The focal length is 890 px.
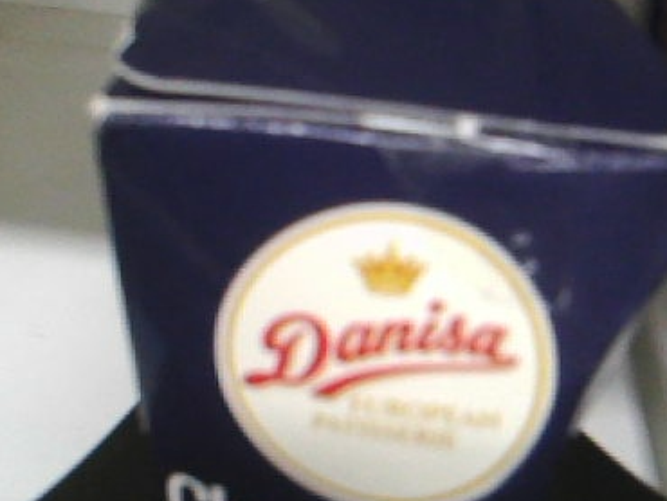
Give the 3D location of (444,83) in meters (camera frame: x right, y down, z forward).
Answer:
(0.008, -0.011, 0.060)

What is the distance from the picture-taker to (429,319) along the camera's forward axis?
2.41 inches

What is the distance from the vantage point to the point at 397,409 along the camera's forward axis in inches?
2.51

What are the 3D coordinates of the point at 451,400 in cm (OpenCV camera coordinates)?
(0.8, 1.0, 6.3)

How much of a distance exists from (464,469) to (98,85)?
0.300 m

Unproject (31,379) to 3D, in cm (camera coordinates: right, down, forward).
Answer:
(-6.9, 2.9, 20.9)

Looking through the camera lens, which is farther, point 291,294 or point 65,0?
point 65,0

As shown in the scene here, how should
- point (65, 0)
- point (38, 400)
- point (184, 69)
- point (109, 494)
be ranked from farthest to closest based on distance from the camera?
point (65, 0)
point (38, 400)
point (109, 494)
point (184, 69)

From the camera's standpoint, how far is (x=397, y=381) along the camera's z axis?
0.063 m

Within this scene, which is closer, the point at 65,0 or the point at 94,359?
the point at 94,359

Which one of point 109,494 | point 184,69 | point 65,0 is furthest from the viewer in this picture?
point 65,0

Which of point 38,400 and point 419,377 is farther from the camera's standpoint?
point 38,400

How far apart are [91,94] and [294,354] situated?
28.9 cm

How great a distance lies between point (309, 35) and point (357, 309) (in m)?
0.020

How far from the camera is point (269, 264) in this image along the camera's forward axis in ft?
0.198

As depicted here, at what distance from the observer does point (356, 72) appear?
2.39 inches

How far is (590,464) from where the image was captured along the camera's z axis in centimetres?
8.6

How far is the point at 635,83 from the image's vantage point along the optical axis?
0.062 meters

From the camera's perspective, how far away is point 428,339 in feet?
0.203

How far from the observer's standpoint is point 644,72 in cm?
6.4

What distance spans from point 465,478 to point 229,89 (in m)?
0.033
